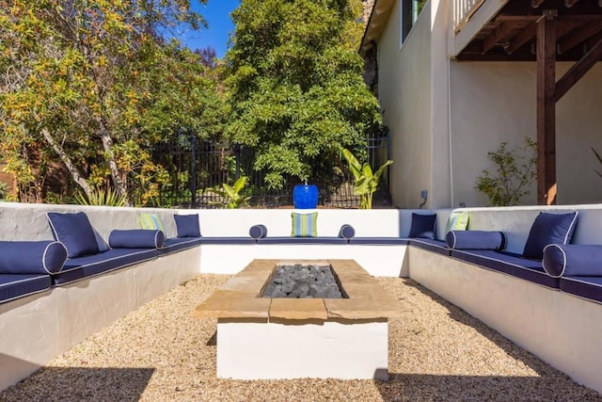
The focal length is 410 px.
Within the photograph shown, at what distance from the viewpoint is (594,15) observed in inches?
183

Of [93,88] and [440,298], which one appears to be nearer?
[440,298]

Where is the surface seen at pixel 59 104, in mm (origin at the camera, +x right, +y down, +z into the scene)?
(-3641, -1448, 6121)

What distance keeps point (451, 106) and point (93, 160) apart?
696cm

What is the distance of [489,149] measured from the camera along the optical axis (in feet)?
21.1

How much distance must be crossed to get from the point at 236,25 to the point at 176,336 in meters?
8.02

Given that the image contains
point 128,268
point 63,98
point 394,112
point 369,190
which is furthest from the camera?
point 394,112

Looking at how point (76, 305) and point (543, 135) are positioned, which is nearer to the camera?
point (76, 305)

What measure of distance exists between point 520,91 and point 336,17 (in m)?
4.43

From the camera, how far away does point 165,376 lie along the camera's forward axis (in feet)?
7.64

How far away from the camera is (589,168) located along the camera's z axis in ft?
20.9

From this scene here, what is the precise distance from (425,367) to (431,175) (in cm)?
442

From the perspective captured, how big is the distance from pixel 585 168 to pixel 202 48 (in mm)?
15002

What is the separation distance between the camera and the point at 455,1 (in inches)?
249

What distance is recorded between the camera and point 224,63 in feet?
34.1

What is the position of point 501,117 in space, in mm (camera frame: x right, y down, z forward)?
(3182, -1326, 6426)

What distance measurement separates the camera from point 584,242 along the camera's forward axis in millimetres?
2834

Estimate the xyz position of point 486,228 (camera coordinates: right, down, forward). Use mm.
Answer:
(2002, 294, 4371)

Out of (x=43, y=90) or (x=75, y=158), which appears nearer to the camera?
(x=43, y=90)

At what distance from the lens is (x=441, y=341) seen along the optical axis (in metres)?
2.95

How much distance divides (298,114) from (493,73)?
143 inches

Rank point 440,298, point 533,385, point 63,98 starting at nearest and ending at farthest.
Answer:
1. point 533,385
2. point 440,298
3. point 63,98

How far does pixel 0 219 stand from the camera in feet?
9.41
